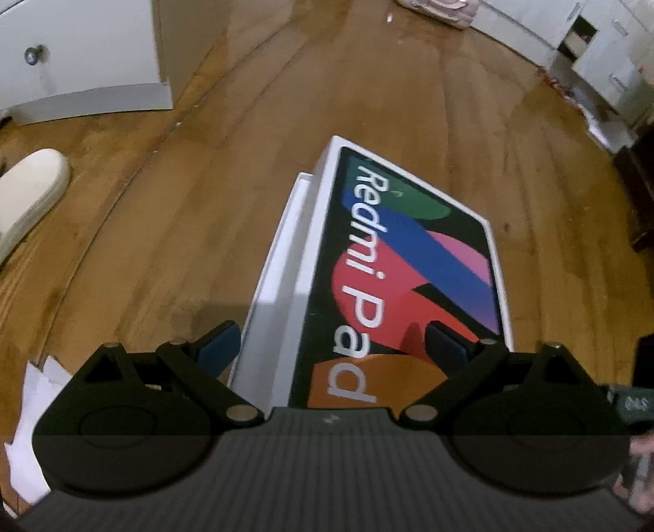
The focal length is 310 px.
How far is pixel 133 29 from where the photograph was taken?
198mm

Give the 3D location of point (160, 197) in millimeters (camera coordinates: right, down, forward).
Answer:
(-162, -54, 257)

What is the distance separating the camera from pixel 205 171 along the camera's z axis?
281 millimetres

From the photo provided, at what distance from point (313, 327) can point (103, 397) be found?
3.36 inches

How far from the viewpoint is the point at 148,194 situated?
0.26 metres

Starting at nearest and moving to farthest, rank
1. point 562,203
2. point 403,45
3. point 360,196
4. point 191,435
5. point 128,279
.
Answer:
point 191,435 < point 360,196 < point 128,279 < point 562,203 < point 403,45

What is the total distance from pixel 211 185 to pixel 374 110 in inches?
9.46

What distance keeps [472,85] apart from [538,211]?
323mm

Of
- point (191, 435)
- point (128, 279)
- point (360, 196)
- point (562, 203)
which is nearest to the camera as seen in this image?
point (191, 435)

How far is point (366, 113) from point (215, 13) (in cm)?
31.9

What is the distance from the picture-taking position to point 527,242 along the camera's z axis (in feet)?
1.08

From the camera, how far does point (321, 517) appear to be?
0.03 metres

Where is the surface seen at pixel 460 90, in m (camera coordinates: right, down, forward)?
(0.249, -0.311, 0.486)

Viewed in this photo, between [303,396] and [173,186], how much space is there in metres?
0.24

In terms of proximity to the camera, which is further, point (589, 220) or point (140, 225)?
point (589, 220)

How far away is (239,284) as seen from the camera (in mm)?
236

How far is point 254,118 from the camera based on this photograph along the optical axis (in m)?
0.33

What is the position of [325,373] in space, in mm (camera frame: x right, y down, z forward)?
(-2, 48, 116)

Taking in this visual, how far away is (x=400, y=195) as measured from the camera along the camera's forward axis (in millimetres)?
187

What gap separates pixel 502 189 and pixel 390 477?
41.5cm

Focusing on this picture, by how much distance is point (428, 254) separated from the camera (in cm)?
16.9

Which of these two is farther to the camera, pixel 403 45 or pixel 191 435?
pixel 403 45

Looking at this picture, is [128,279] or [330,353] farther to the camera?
[128,279]
